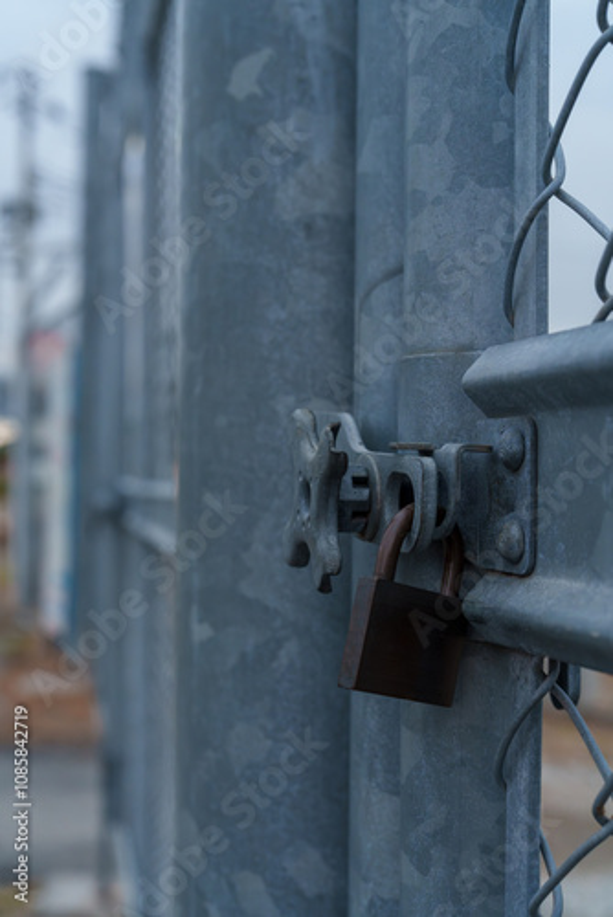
Query: From this vantage point, how far off is the metal bracket?
Result: 52.6cm
Query: I'm curious how wide the rusty padlock is.
Result: 3.9cm
Query: The padlock shackle — depth?
Result: 53.3cm
Query: Measure longest side of the rusty padlock.
Result: 6.5cm
Query: How about the padlock shackle, does it exceed 6cm across?
Result: nope
